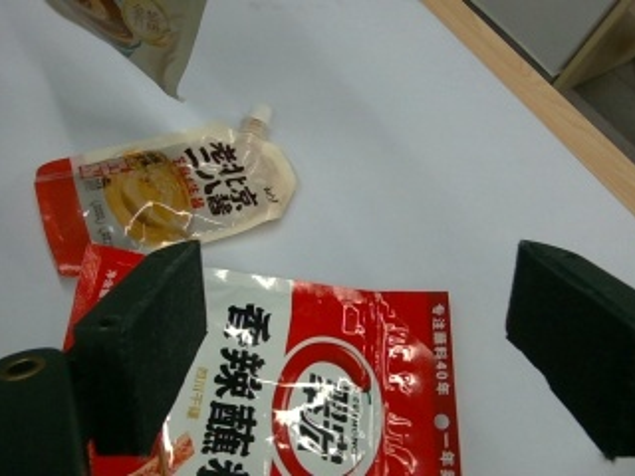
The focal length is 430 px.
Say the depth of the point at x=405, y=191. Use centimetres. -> 33.7 centimetres.
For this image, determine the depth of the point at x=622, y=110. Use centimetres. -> 146.2 centimetres.
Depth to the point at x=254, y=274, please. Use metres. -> 0.279 metres.
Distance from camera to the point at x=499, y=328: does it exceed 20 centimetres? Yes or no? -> Yes.
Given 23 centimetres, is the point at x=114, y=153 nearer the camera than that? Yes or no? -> No.
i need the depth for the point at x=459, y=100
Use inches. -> 15.9 inches.
